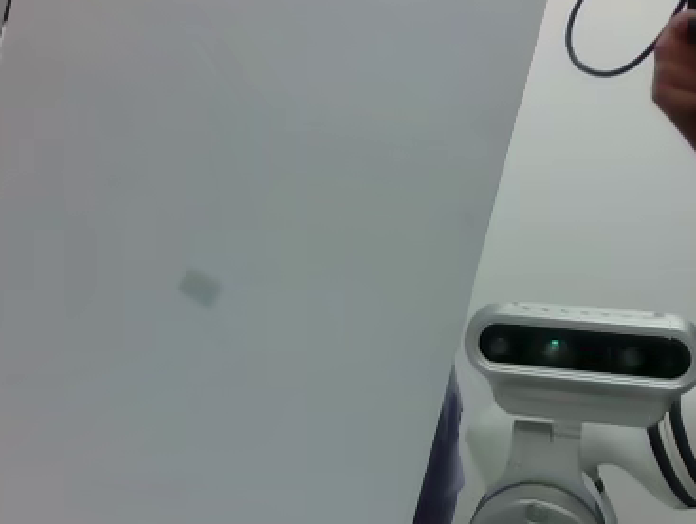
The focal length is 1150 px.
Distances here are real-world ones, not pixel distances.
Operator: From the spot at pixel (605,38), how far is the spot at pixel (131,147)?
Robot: 119.2 centimetres.
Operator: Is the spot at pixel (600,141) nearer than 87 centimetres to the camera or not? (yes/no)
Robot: No.
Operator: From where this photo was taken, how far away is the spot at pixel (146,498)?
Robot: 88.3 centimetres.
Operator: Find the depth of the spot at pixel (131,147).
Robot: 90.1 centimetres.
